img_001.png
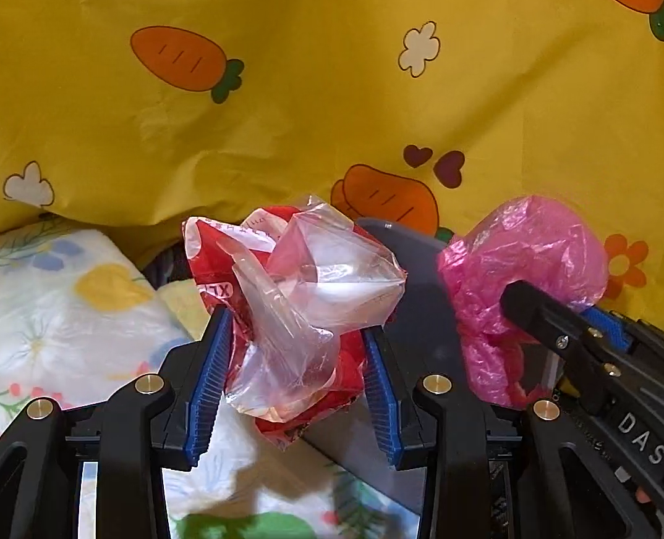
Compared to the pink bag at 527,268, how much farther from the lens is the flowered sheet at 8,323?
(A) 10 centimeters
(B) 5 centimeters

A

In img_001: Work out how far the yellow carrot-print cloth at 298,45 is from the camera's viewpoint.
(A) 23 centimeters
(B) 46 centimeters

B

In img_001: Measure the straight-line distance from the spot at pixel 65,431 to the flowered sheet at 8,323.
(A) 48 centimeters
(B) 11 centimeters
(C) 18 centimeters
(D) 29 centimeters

D

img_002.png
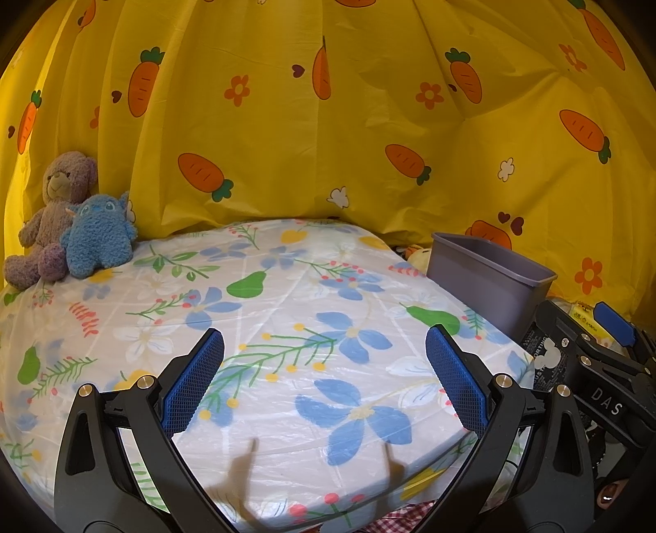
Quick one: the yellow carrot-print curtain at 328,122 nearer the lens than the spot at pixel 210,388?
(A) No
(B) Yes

A

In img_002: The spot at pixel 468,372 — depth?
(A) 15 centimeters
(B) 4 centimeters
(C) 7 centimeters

C

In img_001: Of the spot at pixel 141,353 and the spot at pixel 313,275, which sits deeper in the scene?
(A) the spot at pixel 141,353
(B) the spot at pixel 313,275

A

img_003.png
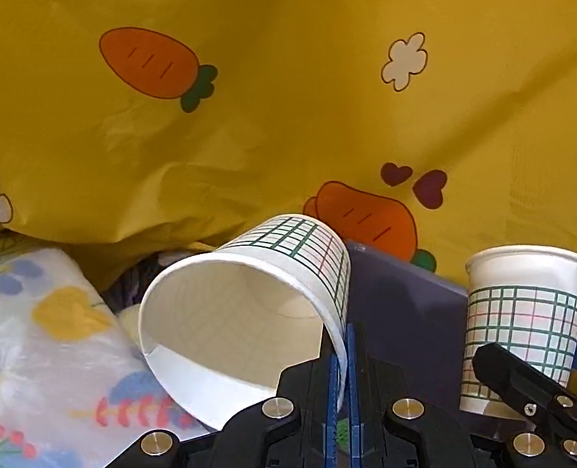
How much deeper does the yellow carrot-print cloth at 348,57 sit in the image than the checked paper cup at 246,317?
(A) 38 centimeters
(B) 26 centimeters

B

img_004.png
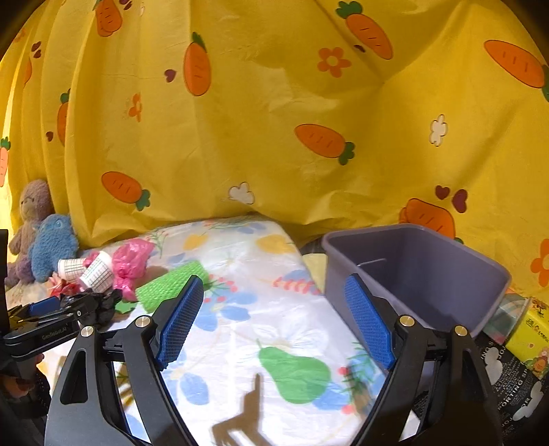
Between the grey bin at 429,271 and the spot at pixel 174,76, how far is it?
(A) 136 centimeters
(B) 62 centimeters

B

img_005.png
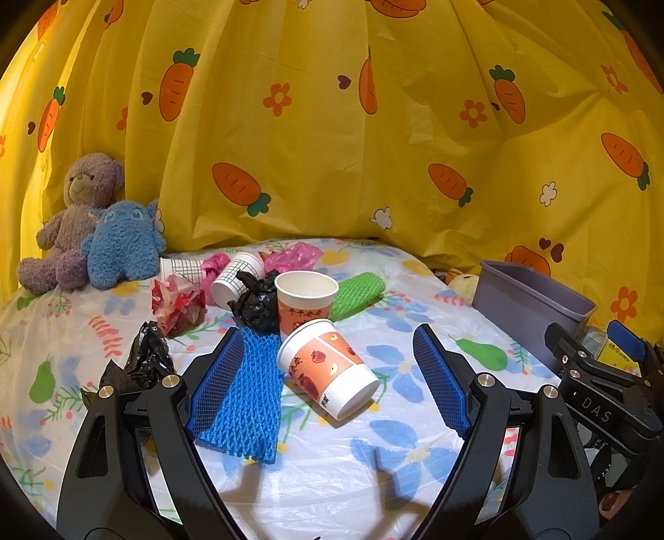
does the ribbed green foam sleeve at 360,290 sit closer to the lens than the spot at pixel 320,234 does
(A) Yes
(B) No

A

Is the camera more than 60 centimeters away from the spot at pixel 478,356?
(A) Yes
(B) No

B

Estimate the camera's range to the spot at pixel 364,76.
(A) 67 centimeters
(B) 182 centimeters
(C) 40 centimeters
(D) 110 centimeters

C

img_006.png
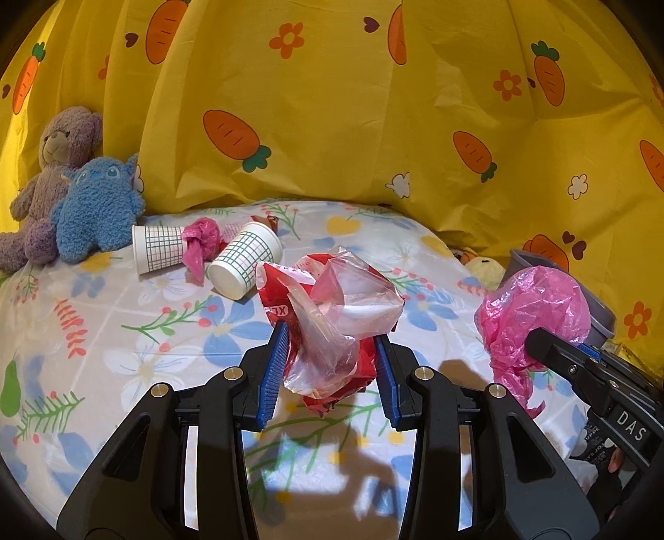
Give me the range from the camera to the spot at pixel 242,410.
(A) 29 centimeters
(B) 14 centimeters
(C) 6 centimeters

C

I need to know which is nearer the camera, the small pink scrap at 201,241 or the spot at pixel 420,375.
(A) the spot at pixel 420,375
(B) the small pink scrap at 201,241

A

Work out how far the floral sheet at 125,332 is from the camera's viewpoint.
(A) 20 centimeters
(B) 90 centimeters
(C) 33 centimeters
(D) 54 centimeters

A

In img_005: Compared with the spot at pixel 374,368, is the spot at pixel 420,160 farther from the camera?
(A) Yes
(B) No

A

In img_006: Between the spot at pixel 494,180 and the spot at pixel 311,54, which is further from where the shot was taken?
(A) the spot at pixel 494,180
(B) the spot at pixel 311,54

A

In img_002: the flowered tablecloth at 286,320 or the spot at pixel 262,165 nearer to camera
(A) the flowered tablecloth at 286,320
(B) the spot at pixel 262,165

A

